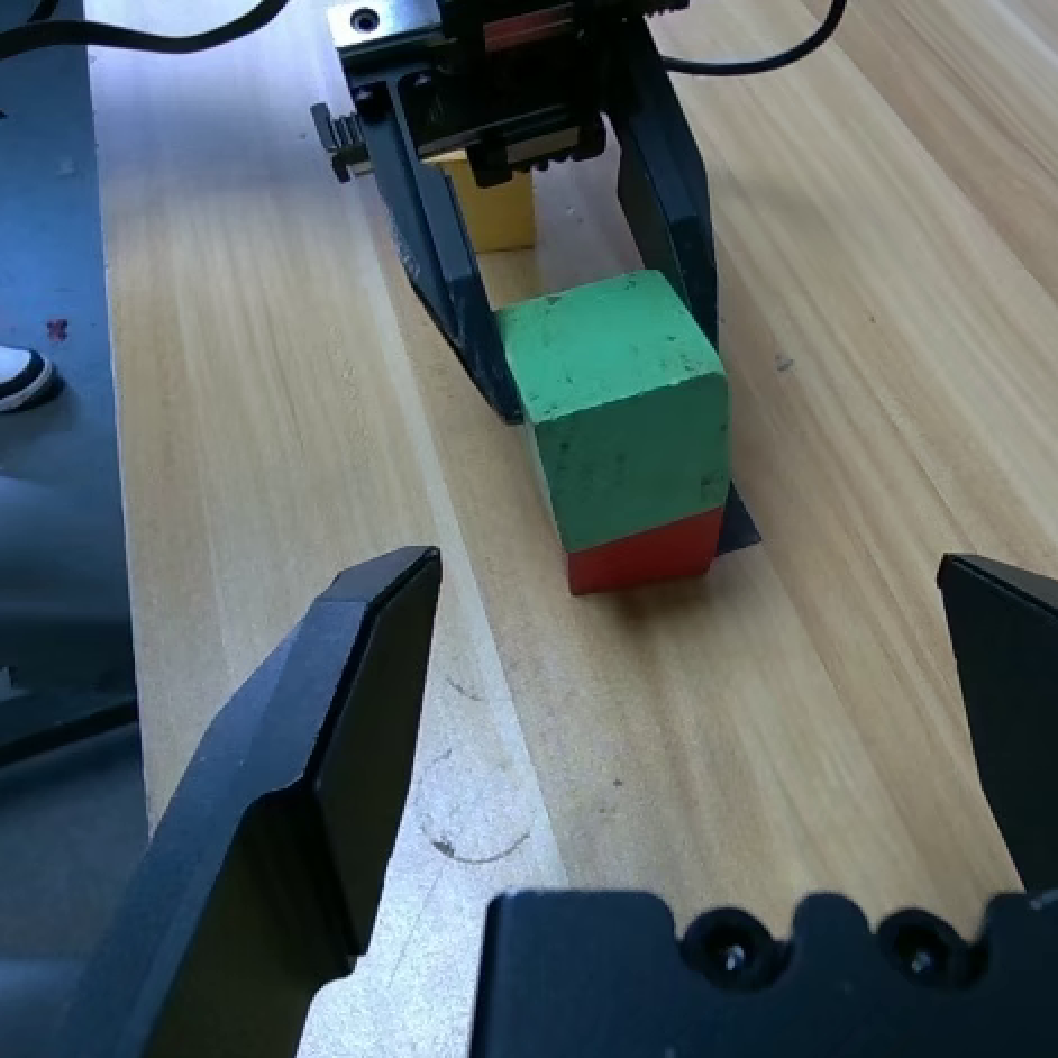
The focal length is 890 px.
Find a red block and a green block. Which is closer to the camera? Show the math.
Red block: at (648, 553), depth ≈ 23.1 cm
Green block: at (627, 403), depth ≈ 17.1 cm
Comparison: 17.1 < 23.1
Closer to the camera: green block
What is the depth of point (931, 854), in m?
0.207
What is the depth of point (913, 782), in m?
0.217
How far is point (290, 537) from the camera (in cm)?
25.1
